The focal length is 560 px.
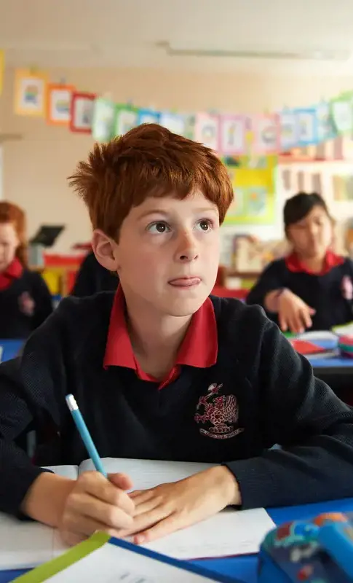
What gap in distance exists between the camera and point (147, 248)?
77 centimetres

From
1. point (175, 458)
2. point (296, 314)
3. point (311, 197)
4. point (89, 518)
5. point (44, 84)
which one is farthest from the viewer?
point (44, 84)

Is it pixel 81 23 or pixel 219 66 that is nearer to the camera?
pixel 81 23

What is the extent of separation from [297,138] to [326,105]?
0.92ft

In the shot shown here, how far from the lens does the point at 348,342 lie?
160 cm

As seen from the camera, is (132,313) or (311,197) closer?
(132,313)

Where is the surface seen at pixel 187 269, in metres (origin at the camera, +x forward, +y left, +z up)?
(0.76, -0.01, 0.03)

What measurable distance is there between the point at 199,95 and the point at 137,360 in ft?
14.8

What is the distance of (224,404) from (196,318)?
14 cm

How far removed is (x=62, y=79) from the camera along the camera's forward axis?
4.86 metres

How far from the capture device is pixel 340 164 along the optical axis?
511cm

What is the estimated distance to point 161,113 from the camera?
3.77 metres

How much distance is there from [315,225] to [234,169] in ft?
8.75

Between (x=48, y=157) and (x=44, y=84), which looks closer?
(x=44, y=84)

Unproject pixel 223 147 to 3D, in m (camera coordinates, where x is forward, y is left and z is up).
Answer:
(3.89, -0.33, 0.99)

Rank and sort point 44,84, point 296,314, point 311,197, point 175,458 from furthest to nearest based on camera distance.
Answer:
point 44,84, point 311,197, point 296,314, point 175,458

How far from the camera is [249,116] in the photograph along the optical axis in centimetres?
390

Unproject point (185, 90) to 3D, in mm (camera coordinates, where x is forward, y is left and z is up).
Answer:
(4980, -77, 1769)

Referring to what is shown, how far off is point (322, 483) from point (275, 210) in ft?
14.9

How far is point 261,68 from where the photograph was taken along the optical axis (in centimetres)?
491

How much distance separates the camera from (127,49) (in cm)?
440

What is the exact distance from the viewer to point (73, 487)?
0.64 meters

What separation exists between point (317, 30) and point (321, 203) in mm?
2233
